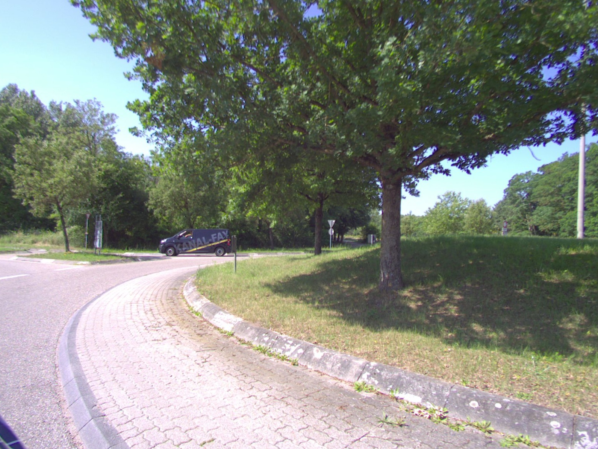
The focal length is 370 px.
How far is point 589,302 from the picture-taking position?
5.31m

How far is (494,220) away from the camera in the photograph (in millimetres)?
41013

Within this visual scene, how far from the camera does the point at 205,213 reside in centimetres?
2905

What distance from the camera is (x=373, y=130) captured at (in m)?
4.98

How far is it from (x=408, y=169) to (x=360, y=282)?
2798 millimetres

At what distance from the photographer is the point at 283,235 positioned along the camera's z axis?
126 feet

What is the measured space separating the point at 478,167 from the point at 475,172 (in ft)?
0.35

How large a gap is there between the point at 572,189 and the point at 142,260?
67773 millimetres

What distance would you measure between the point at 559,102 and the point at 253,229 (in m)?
32.3

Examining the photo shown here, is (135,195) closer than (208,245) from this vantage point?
No

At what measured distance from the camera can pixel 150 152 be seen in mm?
34862

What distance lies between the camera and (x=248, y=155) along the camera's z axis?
567 cm

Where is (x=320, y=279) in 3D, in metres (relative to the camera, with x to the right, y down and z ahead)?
(0.50, 1.29, 9.10)

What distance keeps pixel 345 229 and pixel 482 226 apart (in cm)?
3163

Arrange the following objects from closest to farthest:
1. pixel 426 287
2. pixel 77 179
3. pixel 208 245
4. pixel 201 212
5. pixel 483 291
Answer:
pixel 483 291 → pixel 426 287 → pixel 77 179 → pixel 208 245 → pixel 201 212

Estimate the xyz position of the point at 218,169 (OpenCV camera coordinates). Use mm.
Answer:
(-1670, -1105, 7627)

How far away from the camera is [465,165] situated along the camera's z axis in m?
6.84

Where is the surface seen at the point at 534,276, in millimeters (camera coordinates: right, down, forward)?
(3926, 847, 6489)

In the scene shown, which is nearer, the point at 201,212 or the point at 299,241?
the point at 201,212

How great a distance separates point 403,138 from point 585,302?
329cm

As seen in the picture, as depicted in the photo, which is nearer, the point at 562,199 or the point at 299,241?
the point at 299,241

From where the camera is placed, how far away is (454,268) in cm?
761

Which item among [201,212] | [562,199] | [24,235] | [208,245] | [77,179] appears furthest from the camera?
[562,199]
